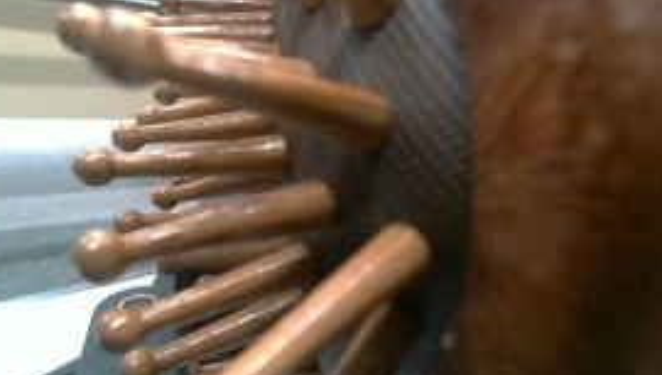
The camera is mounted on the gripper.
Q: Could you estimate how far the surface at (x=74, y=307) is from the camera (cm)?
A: 41.6 cm
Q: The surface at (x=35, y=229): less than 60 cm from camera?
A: No
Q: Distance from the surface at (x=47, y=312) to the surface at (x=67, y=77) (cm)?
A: 115.5 cm
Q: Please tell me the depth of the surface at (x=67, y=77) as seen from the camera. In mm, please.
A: 1378 mm
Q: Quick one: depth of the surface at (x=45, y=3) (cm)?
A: 126.5 cm
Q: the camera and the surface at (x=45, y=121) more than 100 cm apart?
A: Yes
